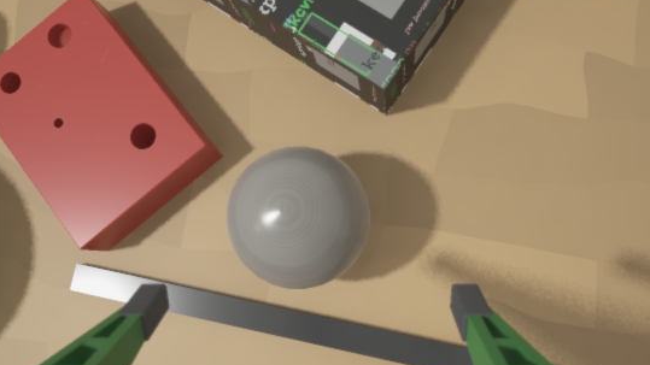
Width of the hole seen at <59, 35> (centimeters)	1.2
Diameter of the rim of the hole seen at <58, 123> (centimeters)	0.5
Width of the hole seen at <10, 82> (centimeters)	1.0
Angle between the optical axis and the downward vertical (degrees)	12
